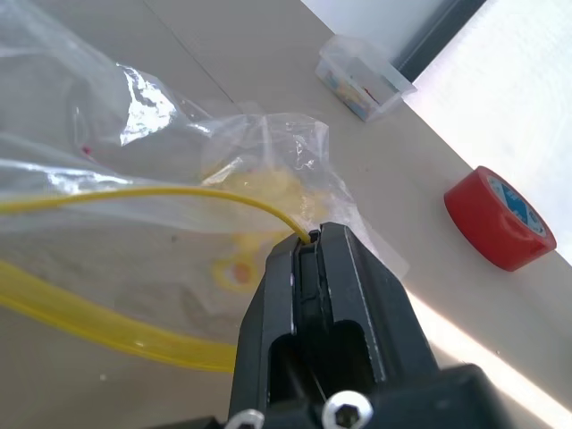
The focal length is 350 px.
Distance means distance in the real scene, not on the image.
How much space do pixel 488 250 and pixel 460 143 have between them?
36.7 cm

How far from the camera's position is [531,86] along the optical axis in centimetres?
61.2

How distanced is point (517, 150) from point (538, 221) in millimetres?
313

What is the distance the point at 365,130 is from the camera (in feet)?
1.39

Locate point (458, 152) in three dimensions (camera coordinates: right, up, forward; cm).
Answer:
(34.9, 12.1, 69.0)

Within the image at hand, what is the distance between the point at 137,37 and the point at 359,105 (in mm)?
263

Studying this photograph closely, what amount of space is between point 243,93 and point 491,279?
1.044 feet

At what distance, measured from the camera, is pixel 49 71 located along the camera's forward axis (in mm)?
145

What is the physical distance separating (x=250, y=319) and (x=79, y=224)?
0.278ft

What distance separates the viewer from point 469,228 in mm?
394

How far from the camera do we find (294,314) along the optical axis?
2.63 inches

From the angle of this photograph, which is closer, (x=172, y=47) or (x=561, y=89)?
(x=172, y=47)

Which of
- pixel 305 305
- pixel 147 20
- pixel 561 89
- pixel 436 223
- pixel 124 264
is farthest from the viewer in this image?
pixel 561 89

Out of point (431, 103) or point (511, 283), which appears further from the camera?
point (431, 103)

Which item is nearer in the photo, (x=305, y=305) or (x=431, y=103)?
(x=305, y=305)

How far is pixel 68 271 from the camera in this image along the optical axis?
0.12 m

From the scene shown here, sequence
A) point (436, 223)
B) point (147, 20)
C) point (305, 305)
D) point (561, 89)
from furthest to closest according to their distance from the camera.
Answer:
point (561, 89), point (436, 223), point (147, 20), point (305, 305)

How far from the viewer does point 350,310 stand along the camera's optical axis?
2.42 inches

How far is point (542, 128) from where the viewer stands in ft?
2.05

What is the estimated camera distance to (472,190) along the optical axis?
398 millimetres

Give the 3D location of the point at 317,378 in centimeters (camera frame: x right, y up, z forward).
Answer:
(0.7, -3.1, 6.5)

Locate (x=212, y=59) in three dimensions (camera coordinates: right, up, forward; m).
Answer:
(-0.061, 0.136, 0.308)

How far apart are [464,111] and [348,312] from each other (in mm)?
729
